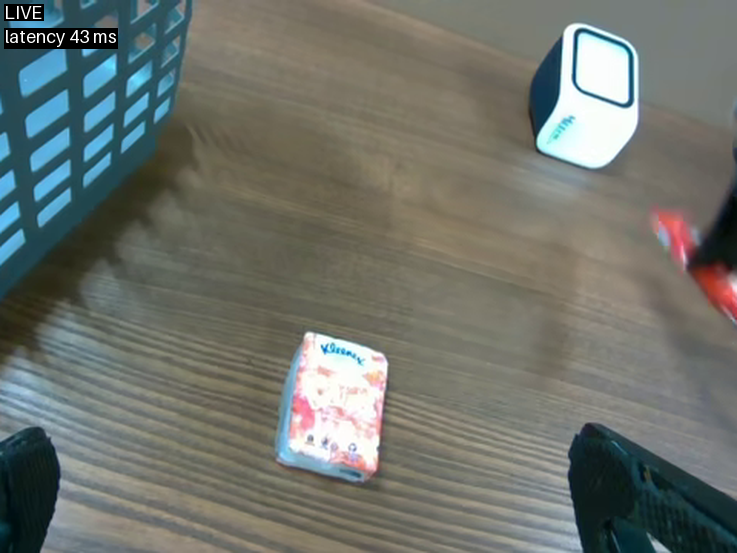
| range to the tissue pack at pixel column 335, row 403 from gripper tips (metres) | 0.183 |
